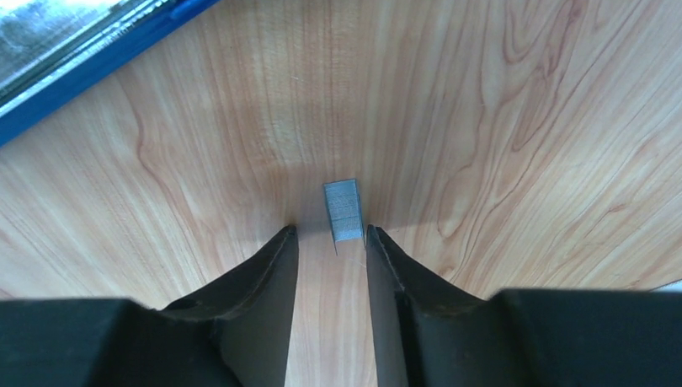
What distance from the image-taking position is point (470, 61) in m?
0.104

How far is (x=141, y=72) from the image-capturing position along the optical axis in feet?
0.304

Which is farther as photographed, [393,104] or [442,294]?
[393,104]

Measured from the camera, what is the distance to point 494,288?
0.213 metres

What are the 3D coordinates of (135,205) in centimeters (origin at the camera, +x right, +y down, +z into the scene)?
(-7.4, 0.4, 12.7)

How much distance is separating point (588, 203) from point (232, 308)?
164 mm

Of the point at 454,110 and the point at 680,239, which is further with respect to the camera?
the point at 680,239

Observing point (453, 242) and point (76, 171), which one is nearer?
point (76, 171)

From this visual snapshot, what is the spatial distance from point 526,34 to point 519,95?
0.020 metres

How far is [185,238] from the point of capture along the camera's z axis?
14.3cm

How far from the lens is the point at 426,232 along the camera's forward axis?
0.162 m

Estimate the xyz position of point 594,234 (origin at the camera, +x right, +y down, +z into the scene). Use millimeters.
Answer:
(128, 21, 184)

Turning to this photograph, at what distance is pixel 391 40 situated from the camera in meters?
0.096

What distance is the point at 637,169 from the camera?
0.494 ft

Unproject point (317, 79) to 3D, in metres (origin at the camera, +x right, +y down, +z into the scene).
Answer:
(-0.007, -0.032, 0.101)

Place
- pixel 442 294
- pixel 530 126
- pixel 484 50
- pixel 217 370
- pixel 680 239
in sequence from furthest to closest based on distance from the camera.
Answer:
pixel 680 239, pixel 530 126, pixel 484 50, pixel 442 294, pixel 217 370

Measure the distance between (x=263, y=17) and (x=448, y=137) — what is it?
0.071 metres

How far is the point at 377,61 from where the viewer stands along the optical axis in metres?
0.100

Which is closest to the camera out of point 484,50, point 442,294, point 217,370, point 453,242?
point 217,370

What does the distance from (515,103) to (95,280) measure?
182mm

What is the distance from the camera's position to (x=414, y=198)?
14.5 centimetres

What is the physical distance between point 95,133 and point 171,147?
2.1cm

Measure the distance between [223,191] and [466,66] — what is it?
0.292 feet
